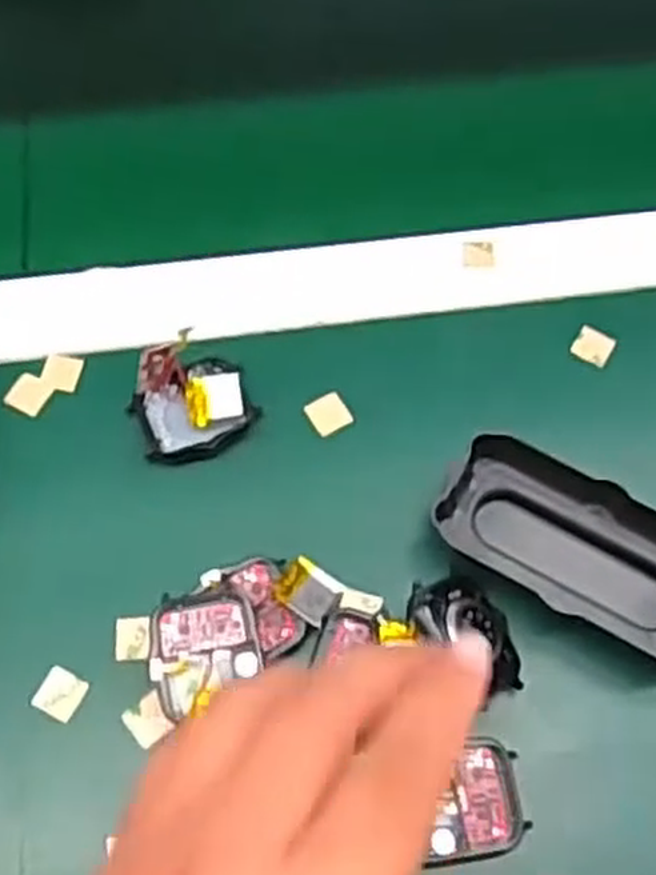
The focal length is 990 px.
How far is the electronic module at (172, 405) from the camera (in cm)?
39.4
